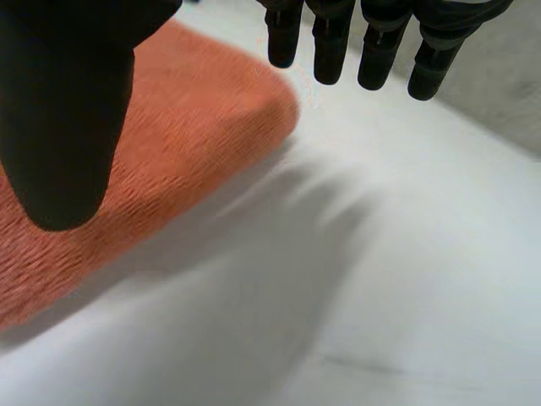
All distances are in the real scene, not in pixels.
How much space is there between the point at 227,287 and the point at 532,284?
0.225 m

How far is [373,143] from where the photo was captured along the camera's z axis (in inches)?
12.70

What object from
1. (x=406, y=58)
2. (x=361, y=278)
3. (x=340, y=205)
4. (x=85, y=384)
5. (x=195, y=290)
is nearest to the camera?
(x=85, y=384)

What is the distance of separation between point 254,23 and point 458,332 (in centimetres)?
49.4

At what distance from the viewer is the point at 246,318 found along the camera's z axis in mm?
147

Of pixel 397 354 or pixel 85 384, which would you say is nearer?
pixel 85 384

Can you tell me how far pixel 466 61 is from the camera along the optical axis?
1.658 feet

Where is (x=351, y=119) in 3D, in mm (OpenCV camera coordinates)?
(87, -84, 347)

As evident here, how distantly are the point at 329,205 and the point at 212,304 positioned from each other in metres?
0.111

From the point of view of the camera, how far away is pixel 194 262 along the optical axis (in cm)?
16.3

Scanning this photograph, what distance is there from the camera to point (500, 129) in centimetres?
50.8

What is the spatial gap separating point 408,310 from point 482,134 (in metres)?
0.420

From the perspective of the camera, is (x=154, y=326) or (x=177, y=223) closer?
(x=154, y=326)

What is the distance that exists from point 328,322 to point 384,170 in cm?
17.1

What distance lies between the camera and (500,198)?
33.1 cm

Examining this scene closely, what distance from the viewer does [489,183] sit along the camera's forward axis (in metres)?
0.349

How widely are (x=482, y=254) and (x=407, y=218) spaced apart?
6.2cm

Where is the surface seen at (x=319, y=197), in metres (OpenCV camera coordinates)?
(0.036, -0.002, 0.228)

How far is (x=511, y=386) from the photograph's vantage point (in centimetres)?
16.5

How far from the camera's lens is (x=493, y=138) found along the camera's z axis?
0.499 metres

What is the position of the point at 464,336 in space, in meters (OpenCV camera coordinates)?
(0.107, 0.074, 0.179)

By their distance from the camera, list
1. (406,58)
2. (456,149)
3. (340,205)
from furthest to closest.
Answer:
(406,58) → (456,149) → (340,205)
